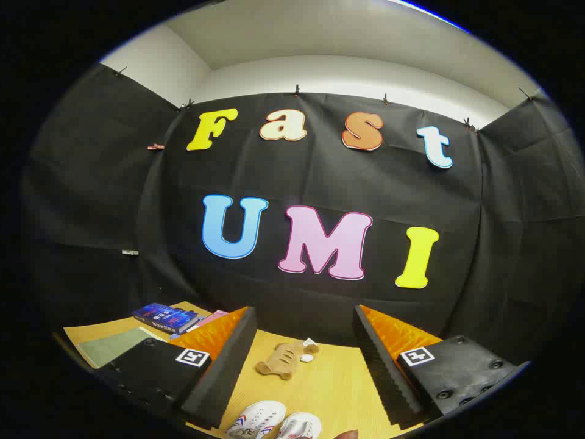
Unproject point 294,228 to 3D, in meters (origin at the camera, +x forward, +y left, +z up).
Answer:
(0.839, -0.006, -0.042)

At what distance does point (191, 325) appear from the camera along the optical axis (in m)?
0.581

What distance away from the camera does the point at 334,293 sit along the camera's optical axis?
76.3 cm

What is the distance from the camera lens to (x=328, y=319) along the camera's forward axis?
2.451 feet

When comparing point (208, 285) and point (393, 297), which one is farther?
point (208, 285)

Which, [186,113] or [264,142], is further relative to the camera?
[186,113]

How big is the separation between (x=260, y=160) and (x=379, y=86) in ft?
3.126

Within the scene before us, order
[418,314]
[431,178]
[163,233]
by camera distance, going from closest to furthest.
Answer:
1. [418,314]
2. [431,178]
3. [163,233]

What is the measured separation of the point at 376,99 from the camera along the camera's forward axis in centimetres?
88.3

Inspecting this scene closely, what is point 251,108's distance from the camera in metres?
1.020

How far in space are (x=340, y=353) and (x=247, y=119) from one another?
1.385 metres

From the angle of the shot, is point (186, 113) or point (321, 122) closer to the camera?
point (321, 122)

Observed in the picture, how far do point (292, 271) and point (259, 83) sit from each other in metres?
1.416

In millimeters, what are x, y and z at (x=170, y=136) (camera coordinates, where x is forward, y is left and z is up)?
(1149, 902, 696)

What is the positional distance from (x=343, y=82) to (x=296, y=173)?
0.840 meters

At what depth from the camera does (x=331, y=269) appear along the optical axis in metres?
0.781

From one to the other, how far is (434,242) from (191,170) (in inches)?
52.10

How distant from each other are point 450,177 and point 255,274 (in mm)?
1073

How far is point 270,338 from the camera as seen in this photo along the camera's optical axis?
665 mm

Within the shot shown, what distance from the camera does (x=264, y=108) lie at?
0.998 m

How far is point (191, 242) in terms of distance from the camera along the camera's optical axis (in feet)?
3.115

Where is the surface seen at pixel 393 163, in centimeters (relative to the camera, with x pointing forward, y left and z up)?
(80.3, -45.6, 30.4)

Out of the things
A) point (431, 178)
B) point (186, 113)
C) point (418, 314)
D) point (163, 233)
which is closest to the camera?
point (418, 314)
